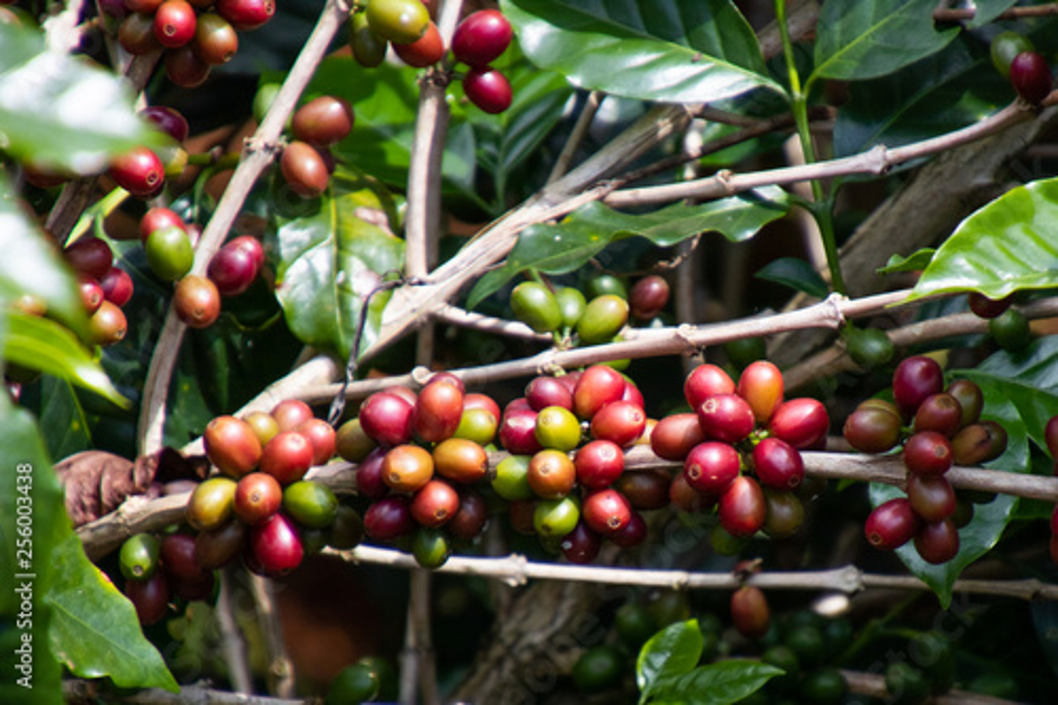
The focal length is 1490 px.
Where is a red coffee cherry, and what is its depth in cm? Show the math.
Pixel: (276, 545)
Opposite edges: (274, 515), (280, 574)
Size in pixels = √((280 − 274)² + (574 − 515)²) = 59 px
True size ≈ 1.5 cm
Depth = focal length × true size ÷ size in pixels = 1490 × 1.5 ÷ 59 = 37.9 cm
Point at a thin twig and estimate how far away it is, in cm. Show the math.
Pixel: (576, 136)
Opposite edges: (551, 183), (597, 92)
Size in pixels = √((597 − 551)² + (183 − 92)²) = 102 px
True size ≈ 3.2 cm
Depth = focal length × true size ÷ size in pixels = 1490 × 3.2 ÷ 102 = 46.7 cm
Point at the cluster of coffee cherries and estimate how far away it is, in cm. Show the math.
Pixel: (925, 456)
Opposite edges: (923, 559), (929, 358)
Size in pixels = √((929 − 923)² + (559 − 358)²) = 201 px
True size ≈ 4.6 cm
Depth = focal length × true size ÷ size in pixels = 1490 × 4.6 ÷ 201 = 34.1 cm
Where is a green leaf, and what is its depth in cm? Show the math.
Pixel: (616, 227)
Opposite edges: (472, 291), (786, 202)
Size in pixels = √((786 − 472)² + (291 − 202)²) = 326 px
True size ≈ 8.9 cm
Depth = focal length × true size ÷ size in pixels = 1490 × 8.9 ÷ 326 = 40.7 cm
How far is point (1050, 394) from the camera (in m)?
0.402
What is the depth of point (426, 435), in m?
0.368
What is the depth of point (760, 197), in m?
0.426
